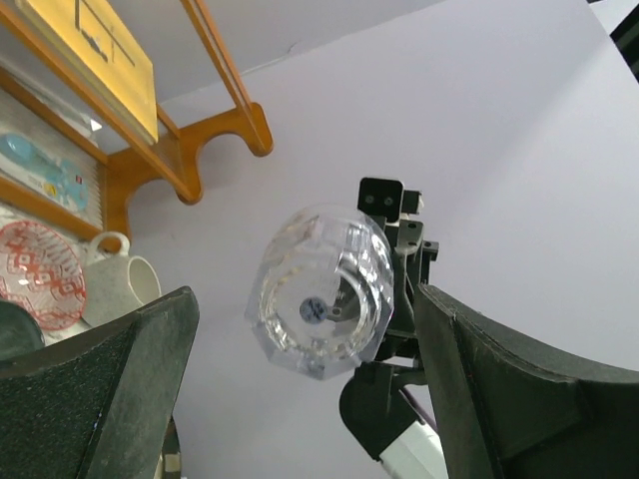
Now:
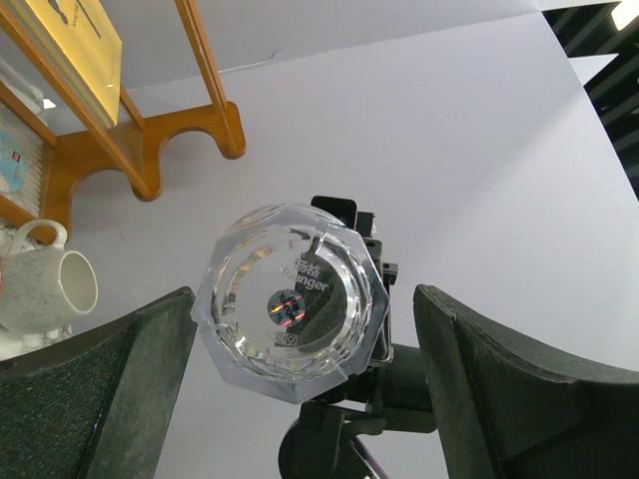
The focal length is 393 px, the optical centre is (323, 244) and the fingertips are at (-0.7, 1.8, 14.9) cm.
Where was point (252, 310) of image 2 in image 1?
[289, 312]
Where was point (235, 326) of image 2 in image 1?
[277, 323]
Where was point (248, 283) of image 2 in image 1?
[285, 292]
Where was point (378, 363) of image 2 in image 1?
[411, 334]
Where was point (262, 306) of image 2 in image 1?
[296, 309]
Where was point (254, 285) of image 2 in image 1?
[289, 294]
